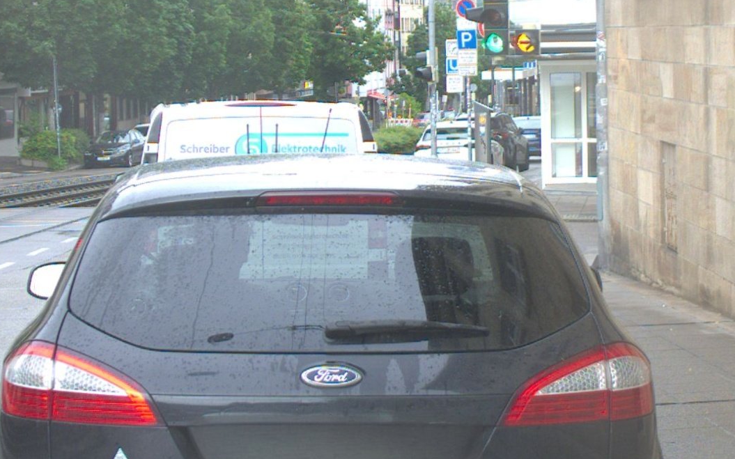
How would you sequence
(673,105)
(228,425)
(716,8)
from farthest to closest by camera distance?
(673,105) → (716,8) → (228,425)

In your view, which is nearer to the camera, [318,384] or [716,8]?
[318,384]

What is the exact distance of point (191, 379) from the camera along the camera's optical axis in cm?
552

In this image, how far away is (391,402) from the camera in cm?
554

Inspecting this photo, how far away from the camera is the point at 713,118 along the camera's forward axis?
19.3 meters

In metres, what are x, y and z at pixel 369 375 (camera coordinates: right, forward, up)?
(0.01, 5.54, -0.34)

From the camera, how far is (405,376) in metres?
5.53

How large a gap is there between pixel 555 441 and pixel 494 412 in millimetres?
201

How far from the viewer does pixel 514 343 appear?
18.4 ft

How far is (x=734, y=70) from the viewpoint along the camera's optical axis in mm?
18434

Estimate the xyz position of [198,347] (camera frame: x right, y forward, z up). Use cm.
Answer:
(-40, 559, -27)

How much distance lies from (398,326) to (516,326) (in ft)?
0.91

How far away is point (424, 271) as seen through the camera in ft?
18.2

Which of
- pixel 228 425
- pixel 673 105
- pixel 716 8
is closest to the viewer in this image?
pixel 228 425

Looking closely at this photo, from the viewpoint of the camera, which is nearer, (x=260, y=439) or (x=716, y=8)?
(x=260, y=439)

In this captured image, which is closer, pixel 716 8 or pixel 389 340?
pixel 389 340

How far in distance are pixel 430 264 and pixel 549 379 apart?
39cm

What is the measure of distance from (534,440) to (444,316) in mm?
355

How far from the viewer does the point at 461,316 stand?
5.59m

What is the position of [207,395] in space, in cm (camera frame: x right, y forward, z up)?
(-37, 555, -38)

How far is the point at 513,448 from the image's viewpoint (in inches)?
219

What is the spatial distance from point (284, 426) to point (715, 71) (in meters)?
14.1

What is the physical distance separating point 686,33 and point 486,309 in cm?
1520
